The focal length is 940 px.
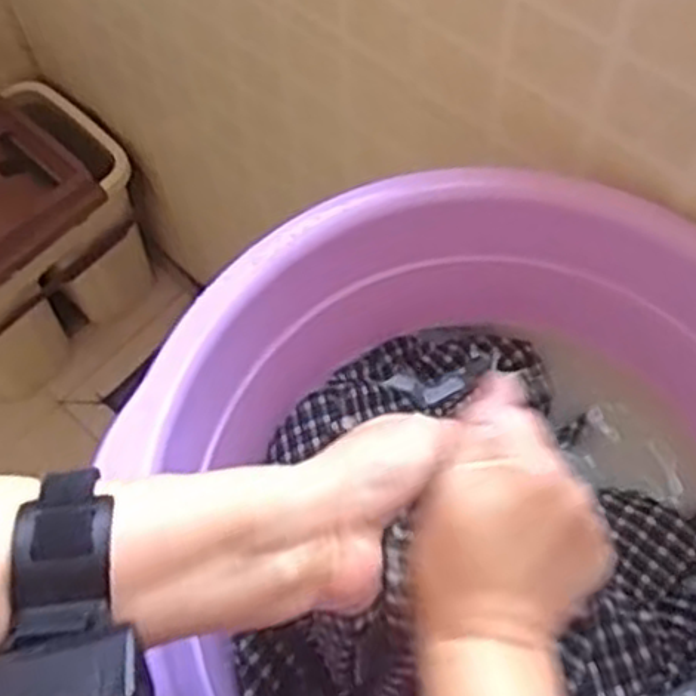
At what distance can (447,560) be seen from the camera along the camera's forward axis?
1.404 feet

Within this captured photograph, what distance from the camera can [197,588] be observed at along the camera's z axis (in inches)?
16.19

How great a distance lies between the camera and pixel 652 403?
726 millimetres

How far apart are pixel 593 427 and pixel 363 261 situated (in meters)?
0.197

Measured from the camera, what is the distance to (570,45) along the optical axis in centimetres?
55.4

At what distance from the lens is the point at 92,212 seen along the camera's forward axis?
4.119 feet

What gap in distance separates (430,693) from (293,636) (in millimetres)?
191

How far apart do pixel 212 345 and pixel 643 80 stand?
11.74 inches

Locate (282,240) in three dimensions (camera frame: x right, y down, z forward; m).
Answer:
(-0.039, -0.067, 0.574)

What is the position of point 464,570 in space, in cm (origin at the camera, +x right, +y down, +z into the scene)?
(5.1, 9.2, 42.3)

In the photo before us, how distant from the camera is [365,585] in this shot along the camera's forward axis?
1.444 feet

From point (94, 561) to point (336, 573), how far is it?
0.099 m

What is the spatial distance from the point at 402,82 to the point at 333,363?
0.233m

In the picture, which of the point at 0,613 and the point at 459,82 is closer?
the point at 0,613

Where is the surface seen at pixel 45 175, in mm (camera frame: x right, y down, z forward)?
(-393, -229, 1246)

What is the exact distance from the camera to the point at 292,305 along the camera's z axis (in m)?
0.608

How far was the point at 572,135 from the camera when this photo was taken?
2.043 feet

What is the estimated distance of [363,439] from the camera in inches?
17.40

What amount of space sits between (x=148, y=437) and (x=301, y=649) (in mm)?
155
